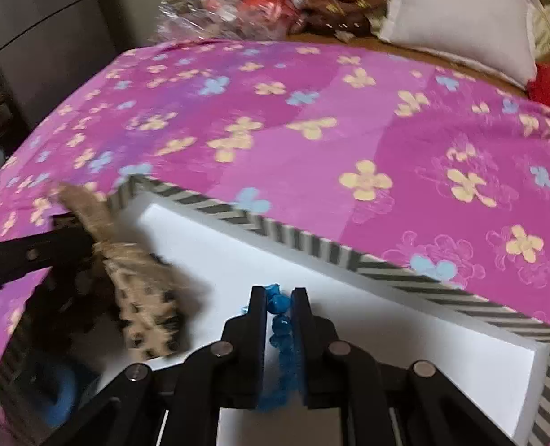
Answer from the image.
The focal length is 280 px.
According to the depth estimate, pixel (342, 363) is 72 mm from the camera.
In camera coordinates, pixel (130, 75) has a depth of 476 mm.
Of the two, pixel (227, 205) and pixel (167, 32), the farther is pixel (167, 32).
